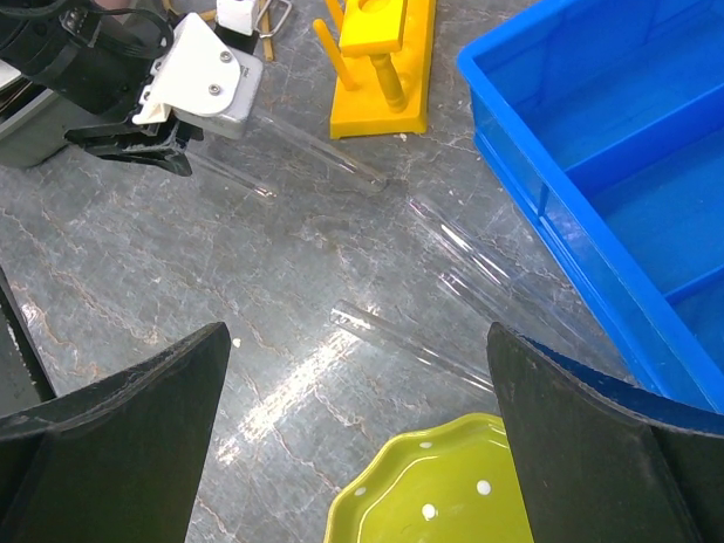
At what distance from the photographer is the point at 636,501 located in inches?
2.75

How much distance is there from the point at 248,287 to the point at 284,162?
111 mm

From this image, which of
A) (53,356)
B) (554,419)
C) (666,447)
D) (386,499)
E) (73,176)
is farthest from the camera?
(73,176)

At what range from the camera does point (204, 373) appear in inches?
4.98

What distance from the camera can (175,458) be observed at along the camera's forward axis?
107 mm

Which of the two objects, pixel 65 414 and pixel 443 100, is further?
pixel 443 100

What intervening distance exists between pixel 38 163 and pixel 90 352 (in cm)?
22.5

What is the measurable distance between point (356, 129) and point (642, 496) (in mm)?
334

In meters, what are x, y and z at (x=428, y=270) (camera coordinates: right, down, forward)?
(0.046, 0.000, 0.319)

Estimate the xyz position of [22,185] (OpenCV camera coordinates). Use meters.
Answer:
(-0.353, -0.090, 0.473)

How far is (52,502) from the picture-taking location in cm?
6.5

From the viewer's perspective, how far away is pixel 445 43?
0.378 m

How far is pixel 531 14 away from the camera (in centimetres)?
26.2

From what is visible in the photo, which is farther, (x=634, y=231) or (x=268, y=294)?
(x=268, y=294)

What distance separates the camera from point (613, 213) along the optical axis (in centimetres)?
29.1

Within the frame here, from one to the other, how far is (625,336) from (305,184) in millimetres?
250

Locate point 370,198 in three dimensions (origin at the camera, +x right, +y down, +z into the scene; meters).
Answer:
(0.007, -0.056, 0.351)

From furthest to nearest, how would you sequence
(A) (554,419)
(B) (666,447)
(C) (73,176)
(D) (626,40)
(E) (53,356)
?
(C) (73,176), (E) (53,356), (D) (626,40), (A) (554,419), (B) (666,447)

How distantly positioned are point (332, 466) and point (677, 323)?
21.3 cm

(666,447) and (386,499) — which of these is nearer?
(666,447)

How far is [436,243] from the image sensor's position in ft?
1.063

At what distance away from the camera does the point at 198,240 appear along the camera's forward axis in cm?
38.5
